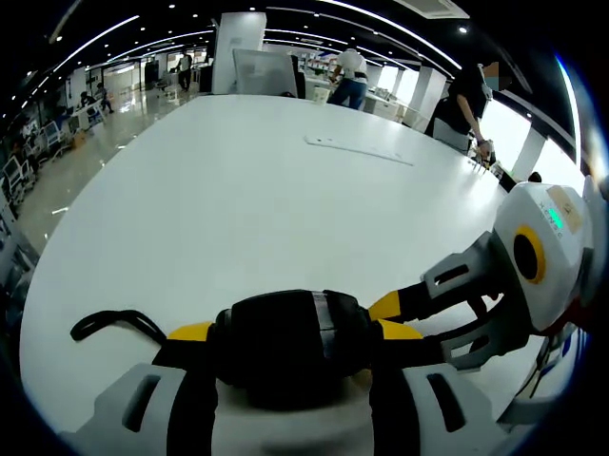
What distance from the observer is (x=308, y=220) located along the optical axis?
24.1 cm

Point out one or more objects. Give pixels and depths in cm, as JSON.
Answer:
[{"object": "black tape measure", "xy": [285, 356], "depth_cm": 6.4}]

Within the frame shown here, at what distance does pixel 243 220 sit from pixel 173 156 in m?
0.231

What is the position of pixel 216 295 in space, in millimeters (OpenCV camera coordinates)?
(-73, 56, 158)

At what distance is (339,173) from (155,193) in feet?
0.984

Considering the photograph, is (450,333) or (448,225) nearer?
(450,333)

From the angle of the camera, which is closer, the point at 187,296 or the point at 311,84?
the point at 187,296

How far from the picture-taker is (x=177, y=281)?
0.517ft

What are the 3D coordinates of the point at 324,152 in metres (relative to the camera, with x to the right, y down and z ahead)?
(0.050, -0.164, 0.392)

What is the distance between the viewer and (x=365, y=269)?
0.673 ft

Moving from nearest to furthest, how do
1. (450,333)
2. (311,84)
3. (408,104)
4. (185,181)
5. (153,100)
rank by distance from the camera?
(450,333) → (185,181) → (311,84) → (153,100) → (408,104)

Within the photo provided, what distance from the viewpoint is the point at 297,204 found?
0.846 ft

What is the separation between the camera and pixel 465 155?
1.014 metres

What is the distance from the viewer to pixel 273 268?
0.189 meters

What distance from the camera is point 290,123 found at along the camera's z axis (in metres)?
0.502

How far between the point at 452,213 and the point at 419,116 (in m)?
5.271

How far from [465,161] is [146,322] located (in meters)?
1.384

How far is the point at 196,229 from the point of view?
0.202 metres
